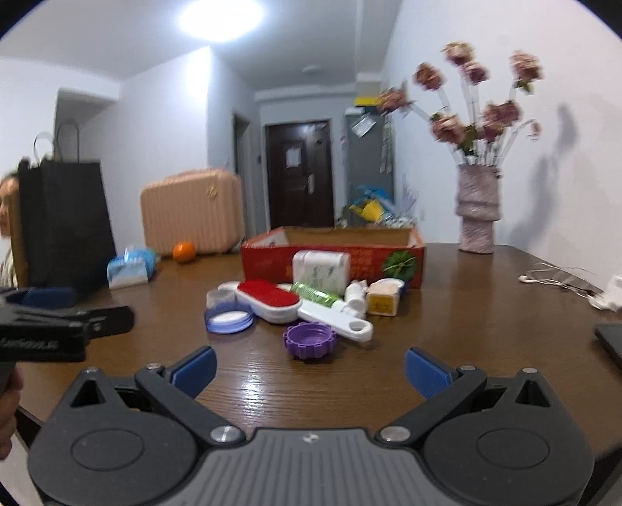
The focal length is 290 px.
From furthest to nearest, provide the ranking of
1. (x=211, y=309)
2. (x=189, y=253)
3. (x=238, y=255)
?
(x=238, y=255) > (x=189, y=253) > (x=211, y=309)

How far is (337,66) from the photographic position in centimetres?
329.9

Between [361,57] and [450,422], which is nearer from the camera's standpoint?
[450,422]

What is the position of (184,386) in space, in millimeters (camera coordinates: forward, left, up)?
(100, 50, -42)

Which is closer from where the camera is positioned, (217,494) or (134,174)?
(217,494)

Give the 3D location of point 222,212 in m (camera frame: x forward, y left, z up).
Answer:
(0.756, 0.245, 0.183)

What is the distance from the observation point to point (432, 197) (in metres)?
1.766

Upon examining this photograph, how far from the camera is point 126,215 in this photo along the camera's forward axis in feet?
9.823

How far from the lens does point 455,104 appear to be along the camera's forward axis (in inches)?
45.39

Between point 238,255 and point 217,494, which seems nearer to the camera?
point 217,494

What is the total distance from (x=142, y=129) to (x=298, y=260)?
11.357 feet

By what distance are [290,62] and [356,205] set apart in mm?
2290

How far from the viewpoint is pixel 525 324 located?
314 mm

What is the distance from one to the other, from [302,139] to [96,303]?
193.05 inches

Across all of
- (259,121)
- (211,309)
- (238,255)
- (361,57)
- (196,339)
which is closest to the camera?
(196,339)

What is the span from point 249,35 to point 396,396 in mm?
3531

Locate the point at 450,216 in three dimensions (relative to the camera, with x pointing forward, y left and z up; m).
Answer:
(1.465, -0.777, 0.350)

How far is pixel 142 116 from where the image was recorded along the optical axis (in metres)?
2.624

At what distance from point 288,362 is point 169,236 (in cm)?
66.8

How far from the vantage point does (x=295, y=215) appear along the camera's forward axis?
5.093 metres

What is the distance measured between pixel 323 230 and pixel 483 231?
435 millimetres

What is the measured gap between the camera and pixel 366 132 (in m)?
2.977

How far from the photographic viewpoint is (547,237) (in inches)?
23.72
